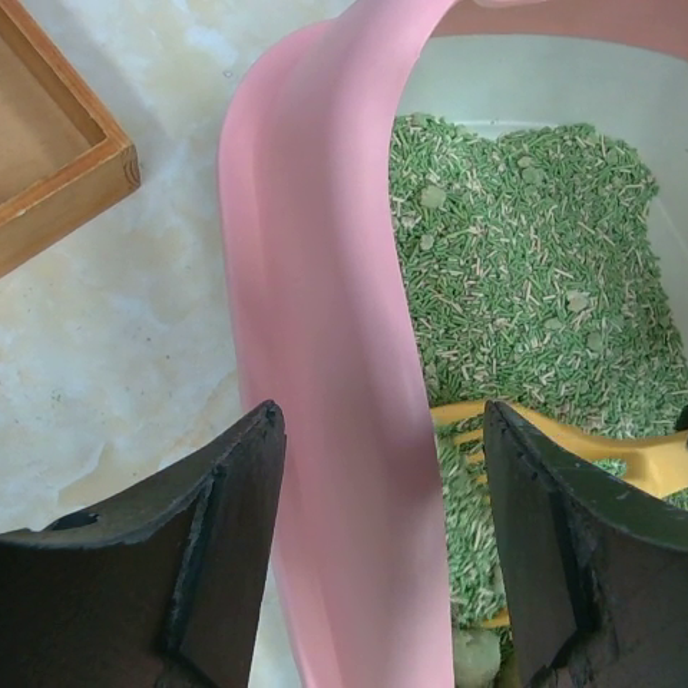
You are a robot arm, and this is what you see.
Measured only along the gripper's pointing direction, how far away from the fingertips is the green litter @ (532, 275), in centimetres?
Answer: 12.6
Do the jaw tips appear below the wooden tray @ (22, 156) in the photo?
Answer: yes
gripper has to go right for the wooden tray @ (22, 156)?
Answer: no
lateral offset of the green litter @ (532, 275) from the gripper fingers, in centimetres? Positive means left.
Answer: -7.3
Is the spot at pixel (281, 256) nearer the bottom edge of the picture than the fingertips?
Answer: no
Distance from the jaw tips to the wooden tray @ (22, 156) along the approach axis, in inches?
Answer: 5.1
